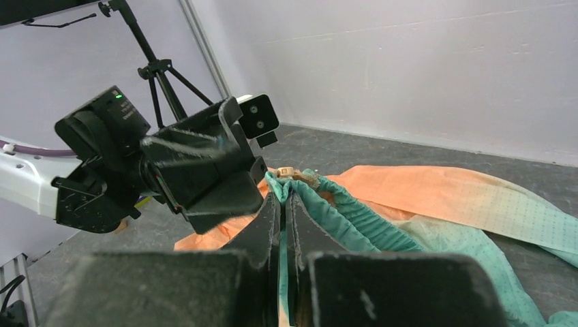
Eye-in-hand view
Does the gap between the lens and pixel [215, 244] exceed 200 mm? yes
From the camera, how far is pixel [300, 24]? about 681 mm
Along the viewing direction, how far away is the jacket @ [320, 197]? about 148 mm
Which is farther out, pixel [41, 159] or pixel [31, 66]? pixel [31, 66]
